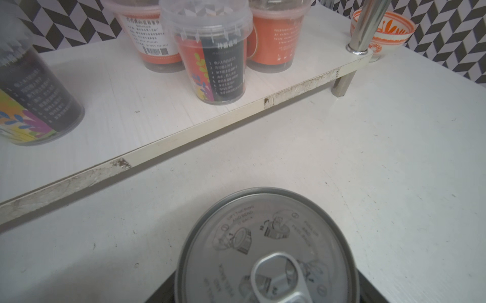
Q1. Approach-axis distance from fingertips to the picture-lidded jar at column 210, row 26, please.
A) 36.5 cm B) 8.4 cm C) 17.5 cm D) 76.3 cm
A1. B) 8.4 cm

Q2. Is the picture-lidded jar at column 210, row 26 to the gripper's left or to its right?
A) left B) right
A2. A) left

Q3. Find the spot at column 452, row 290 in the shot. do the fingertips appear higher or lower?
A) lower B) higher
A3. B) higher

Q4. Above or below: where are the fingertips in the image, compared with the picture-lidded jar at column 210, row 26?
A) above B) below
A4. B) below

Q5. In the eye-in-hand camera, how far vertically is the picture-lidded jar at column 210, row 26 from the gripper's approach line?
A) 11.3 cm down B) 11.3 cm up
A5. B) 11.3 cm up

